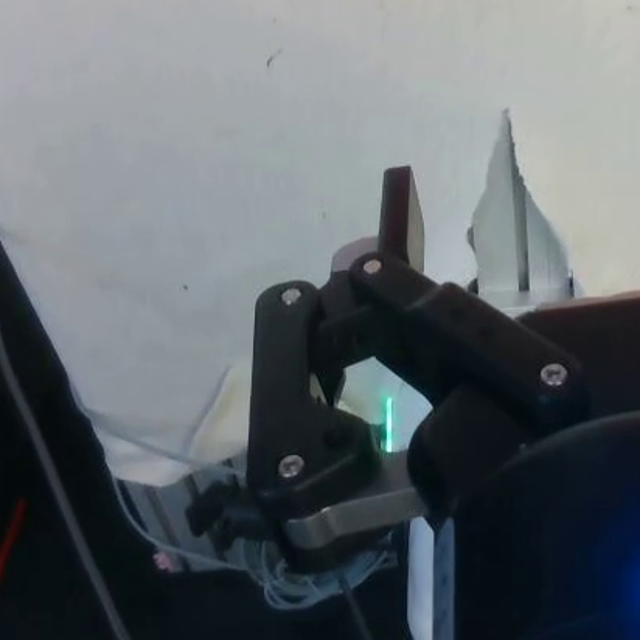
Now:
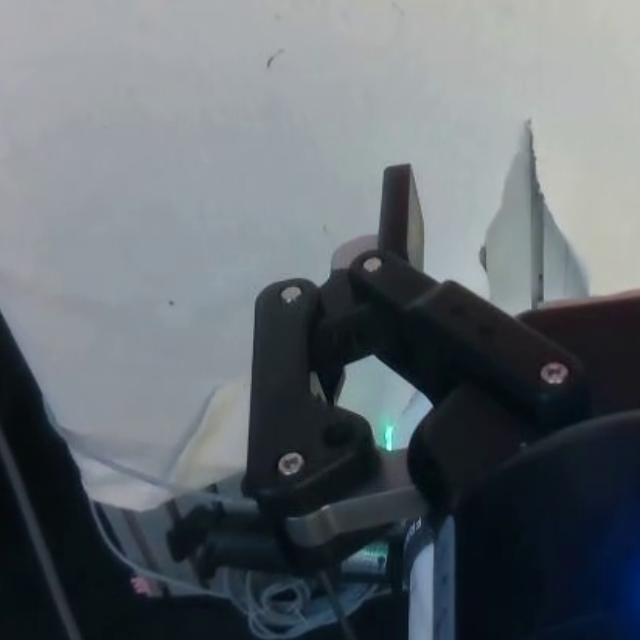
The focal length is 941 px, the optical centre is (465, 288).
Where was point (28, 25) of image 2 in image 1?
[50, 34]
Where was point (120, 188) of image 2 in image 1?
[135, 182]
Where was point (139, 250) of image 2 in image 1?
[154, 239]
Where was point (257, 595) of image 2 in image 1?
[271, 567]
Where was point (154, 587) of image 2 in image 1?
[175, 562]
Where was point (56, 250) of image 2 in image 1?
[78, 241]
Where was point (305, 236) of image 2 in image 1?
[306, 223]
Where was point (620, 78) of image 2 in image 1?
[589, 69]
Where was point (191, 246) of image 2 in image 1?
[202, 234]
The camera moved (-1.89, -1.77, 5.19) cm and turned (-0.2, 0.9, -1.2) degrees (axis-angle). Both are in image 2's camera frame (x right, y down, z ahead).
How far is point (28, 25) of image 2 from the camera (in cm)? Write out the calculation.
Same point in image 1: (50, 34)
Lens distortion: small
With the camera's turn undone = (50, 34) rotated by (0.2, -0.9, 1.2) degrees = (37, 20)
Disparity in x = 37 - 28 = 9 px, too small to triangulate
Depth by eye ≈ 53.8 cm
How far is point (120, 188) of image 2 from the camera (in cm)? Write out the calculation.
Same point in image 1: (135, 182)
Lens distortion: small
With the camera's turn undone = (135, 182) rotated by (0.2, -0.9, 1.2) degrees = (121, 171)
Disparity in y = 171 - 188 = -17 px
Pixels from centre = 171 - 288 = -117 px
Depth = (focal length · move down - pixels from centre · move ahead) / disparity = (941 · (-1.77) - (-117) · 5.19) / (-17) = (-1665.57 - (-607.23)) / (-17) = -1058.34 / (-17) = 62.3 cm
